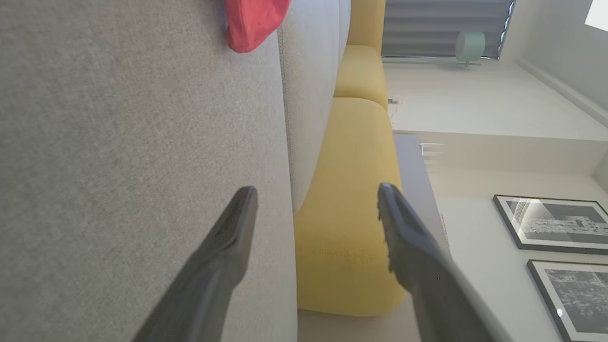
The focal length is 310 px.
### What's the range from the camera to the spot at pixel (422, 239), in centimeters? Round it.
About 8 cm from the camera.

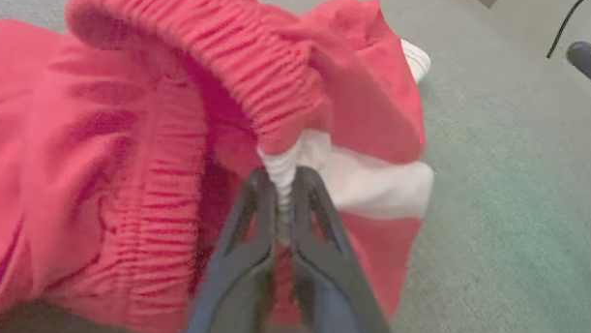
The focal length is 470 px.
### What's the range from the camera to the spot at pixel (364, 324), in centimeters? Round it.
About 7 cm from the camera.

